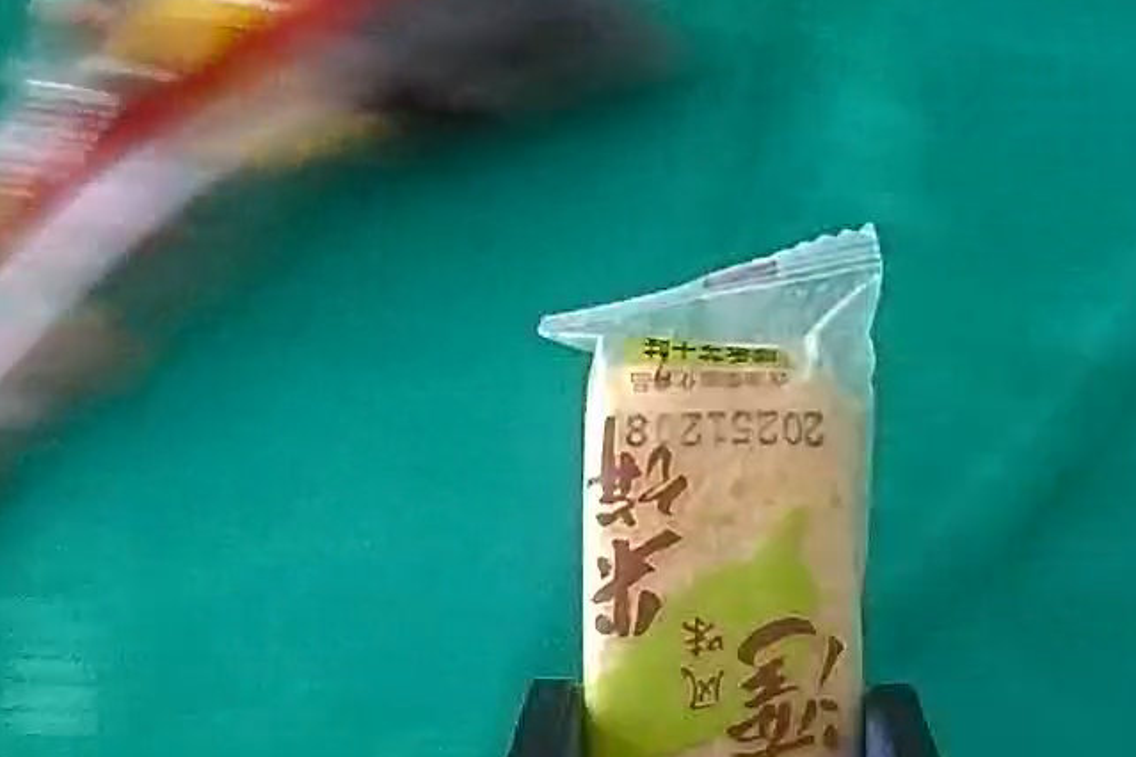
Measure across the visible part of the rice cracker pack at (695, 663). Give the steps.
Actual span ≈ 2.9 cm
Opposite edges: (582, 666), (863, 661)
Apparent span = √((863 - 582)² + (666 - 661)²) = 281 px
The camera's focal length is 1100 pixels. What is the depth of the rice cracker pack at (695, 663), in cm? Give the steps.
Distance from the camera = focal length × actual span / apparent span = 1100 × 2.9 / 281 = 11.4 cm
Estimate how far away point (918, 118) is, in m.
0.185
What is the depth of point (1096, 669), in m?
0.147
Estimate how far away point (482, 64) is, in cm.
18.0
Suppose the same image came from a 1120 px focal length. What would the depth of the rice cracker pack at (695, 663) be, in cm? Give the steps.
Distance from the camera = focal length × actual span / apparent span = 1120 × 2.9 / 281 = 11.6 cm
